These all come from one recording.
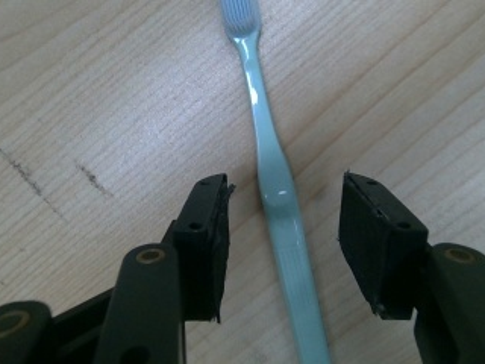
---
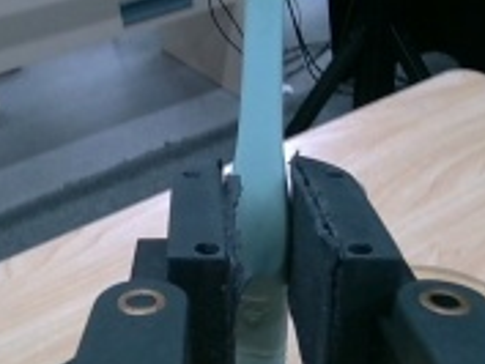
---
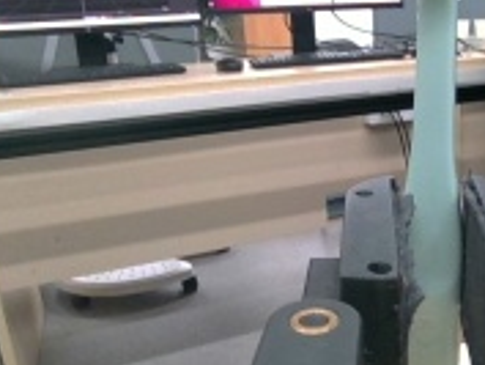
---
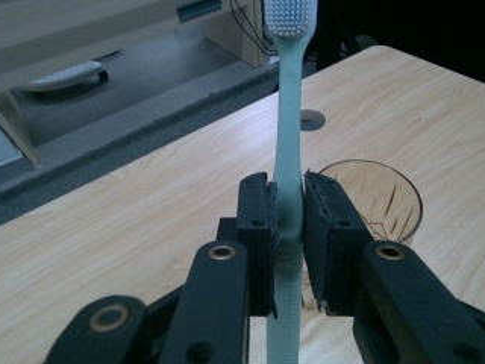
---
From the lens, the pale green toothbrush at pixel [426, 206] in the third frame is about 3.8 inches away.
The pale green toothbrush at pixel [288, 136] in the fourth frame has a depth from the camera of 3.9 inches.
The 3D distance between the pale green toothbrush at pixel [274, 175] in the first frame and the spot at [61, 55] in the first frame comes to 3.5 inches.
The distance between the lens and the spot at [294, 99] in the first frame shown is 4.7 inches.
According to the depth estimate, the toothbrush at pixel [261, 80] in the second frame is 3.9 inches from the camera.
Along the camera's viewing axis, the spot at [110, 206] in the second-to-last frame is 55.0 inches out.
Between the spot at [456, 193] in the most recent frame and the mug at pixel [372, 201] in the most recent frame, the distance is 5.6 inches.
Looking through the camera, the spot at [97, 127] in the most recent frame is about 58.0 inches away.
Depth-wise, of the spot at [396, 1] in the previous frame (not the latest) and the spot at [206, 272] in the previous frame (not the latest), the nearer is the spot at [396, 1] in the previous frame (not the latest).
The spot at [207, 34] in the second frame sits 70.2 inches from the camera.
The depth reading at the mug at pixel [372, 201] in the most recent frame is 10.3 inches.
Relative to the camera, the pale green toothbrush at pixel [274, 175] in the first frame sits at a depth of 4.7 inches.
